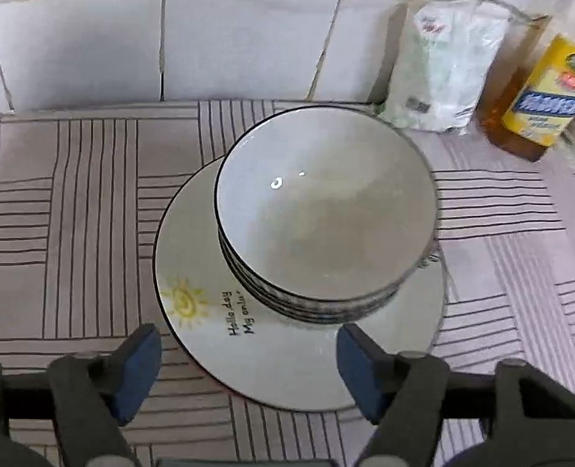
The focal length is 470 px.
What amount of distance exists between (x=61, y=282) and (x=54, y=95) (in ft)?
0.63

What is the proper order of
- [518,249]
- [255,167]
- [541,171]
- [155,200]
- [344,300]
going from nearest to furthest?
[344,300], [255,167], [155,200], [518,249], [541,171]

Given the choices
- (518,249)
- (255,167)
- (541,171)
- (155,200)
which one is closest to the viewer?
(255,167)

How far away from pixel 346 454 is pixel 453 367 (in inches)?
4.61

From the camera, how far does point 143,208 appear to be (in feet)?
1.20

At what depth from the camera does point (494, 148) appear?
0.50 metres

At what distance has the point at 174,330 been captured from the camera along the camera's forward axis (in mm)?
281

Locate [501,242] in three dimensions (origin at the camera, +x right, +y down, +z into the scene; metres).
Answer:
(0.214, 0.009, 0.429)

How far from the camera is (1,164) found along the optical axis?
0.35 m

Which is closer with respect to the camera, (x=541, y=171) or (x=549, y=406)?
(x=549, y=406)

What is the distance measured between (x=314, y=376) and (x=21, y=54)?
0.36 metres

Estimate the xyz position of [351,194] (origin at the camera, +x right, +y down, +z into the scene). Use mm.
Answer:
(39, -24, 283)

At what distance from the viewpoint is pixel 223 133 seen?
1.379ft

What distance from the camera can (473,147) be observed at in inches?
19.27

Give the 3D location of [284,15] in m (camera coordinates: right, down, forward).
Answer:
(0.000, -0.192, 0.379)

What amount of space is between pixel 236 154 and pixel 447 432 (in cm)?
25.6

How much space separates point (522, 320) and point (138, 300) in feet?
1.09

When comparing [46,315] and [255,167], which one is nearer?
[255,167]

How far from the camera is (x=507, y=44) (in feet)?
1.48

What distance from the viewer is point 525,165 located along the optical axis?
1.636ft

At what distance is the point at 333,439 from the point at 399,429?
25.3cm

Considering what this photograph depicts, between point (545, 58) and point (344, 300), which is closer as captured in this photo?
point (344, 300)

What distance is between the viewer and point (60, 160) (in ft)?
1.21
